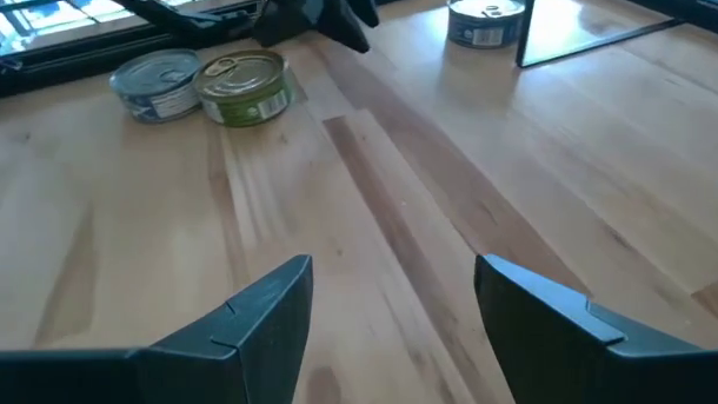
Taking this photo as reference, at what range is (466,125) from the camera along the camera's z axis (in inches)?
12.49

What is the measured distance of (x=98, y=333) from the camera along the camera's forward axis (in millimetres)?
217

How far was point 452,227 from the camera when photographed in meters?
0.245

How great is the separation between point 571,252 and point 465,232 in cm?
6.2

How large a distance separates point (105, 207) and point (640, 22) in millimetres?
554

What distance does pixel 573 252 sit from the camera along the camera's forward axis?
0.224 metres

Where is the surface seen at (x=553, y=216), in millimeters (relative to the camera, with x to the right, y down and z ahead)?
(126, 9, 244)

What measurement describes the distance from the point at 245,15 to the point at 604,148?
420mm

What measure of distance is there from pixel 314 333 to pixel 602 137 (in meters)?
0.259

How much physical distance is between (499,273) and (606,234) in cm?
18.4

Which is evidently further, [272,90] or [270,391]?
[272,90]

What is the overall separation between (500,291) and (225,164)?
27.1cm

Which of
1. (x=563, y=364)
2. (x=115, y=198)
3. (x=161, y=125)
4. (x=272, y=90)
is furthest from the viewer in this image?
(x=161, y=125)

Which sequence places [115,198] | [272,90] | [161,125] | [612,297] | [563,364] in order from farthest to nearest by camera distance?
1. [161,125]
2. [272,90]
3. [115,198]
4. [612,297]
5. [563,364]

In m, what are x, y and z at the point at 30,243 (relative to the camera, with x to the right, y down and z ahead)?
(-0.235, 0.030, 0.273)

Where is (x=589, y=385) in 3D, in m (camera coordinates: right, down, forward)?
(0.037, 0.030, 0.061)

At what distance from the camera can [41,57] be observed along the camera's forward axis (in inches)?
17.73

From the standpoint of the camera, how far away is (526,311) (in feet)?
0.257

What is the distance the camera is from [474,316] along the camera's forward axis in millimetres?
203

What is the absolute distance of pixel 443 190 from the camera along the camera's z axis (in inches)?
10.61

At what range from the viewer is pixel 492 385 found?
0.585 feet

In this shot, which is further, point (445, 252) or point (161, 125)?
point (161, 125)

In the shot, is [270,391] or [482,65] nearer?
[270,391]
